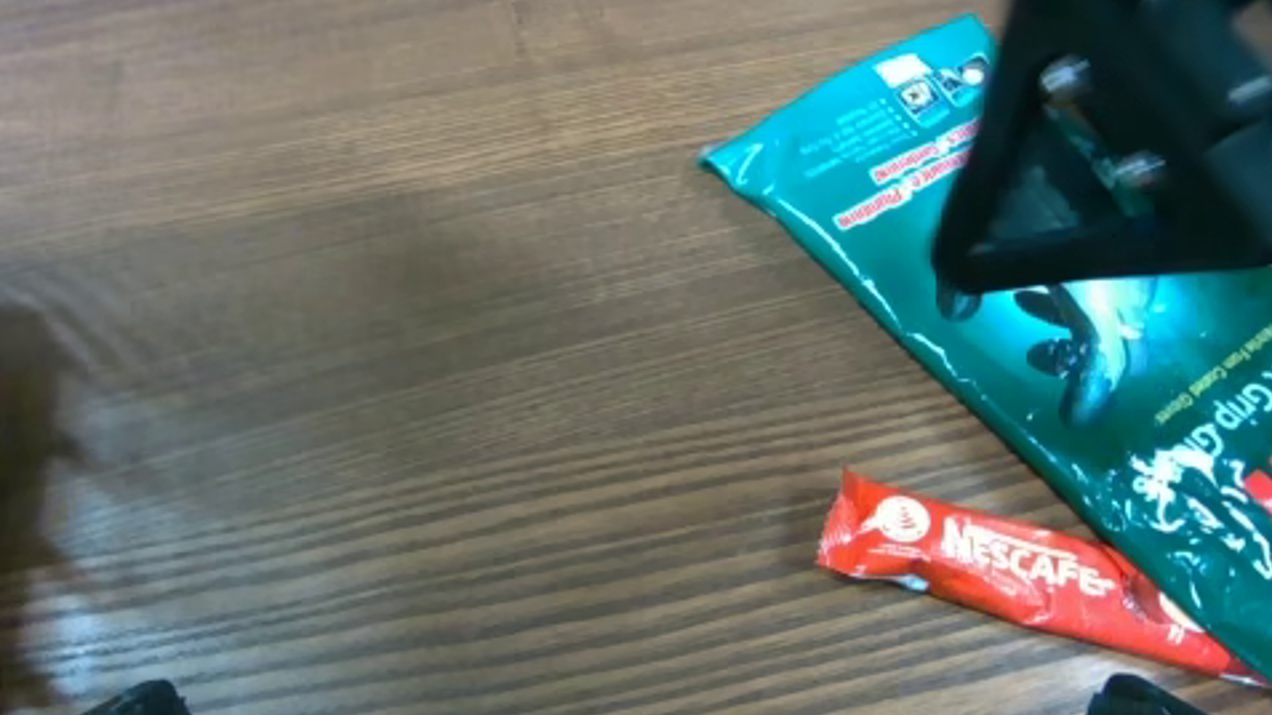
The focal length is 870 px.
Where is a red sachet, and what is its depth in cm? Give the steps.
Position in the image: (1049, 580)
Edge pixels: (827, 517), (1196, 624)
Size in the image = √((1196 − 827)² + (624 − 517)²) = 384 px
True size ≈ 10.7 cm
Distance from the camera = focal length × true size ÷ size in the image = 870 × 10.7 ÷ 384 = 24.2 cm
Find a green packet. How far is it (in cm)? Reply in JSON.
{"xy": [1262, 446], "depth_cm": 26.3}
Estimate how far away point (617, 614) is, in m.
0.24
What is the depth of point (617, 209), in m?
0.32
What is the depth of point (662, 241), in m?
0.31
